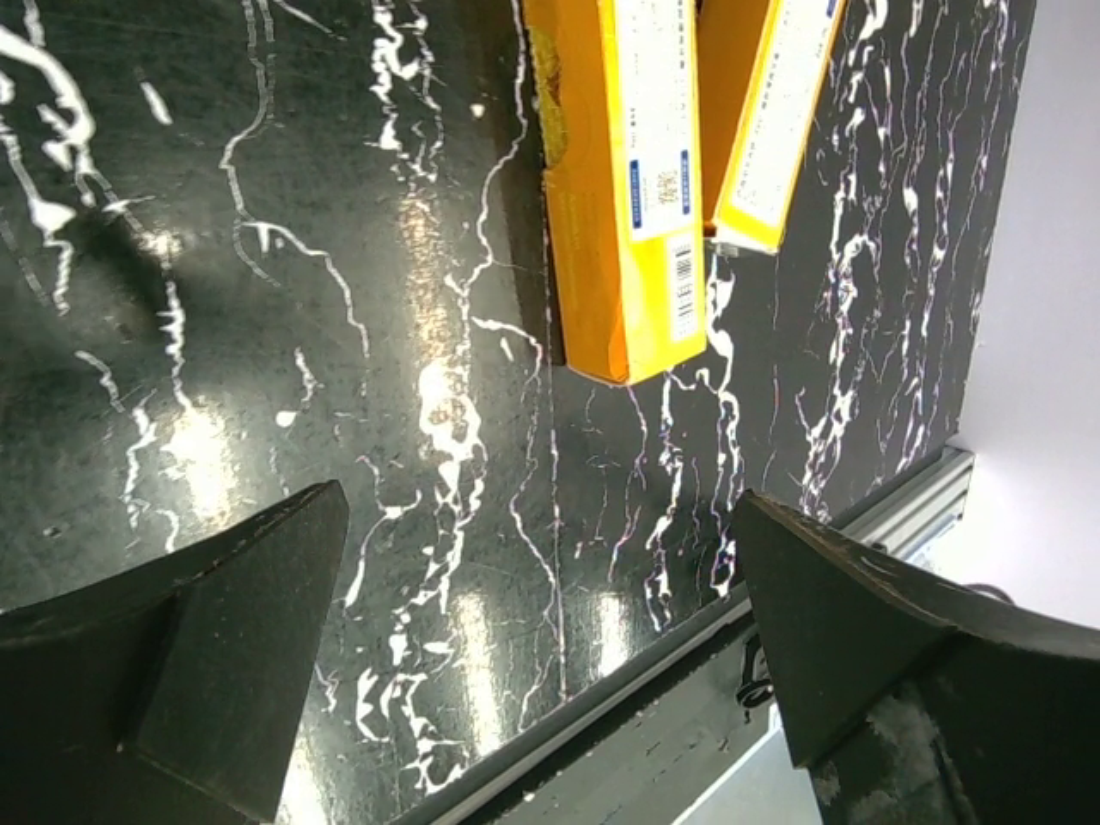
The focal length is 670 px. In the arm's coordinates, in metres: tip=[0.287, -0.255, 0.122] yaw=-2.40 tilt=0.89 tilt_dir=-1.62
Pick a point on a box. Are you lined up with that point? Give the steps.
Box: at (612, 61)
Where the gripper would land if lowered straight down: (333, 404)
Gap right in the picture ≈ 0.086 m
Gap up in the picture ≈ 0.113 m
Picture right, in the arm's axes = (cos(yaw), sin(yaw)) = (cos(-2.40), sin(-2.40)) = (-0.737, -0.675)
Picture up, in the arm's axes = (-sin(yaw), cos(yaw)) = (0.675, -0.737)
Move = gap right × picture right + gap up × picture up = 0.086 × (-0.737, -0.675) + 0.113 × (0.675, -0.737) = (0.013, -0.141) m
Target = tip + move = (0.287, -0.255) + (0.013, -0.141) = (0.300, -0.396) m
Distance to move = √(0.013² + (-0.141)²) = 0.142 m
Lined up (within 0.02 m)? 0.142 ≥ 0.02, so no
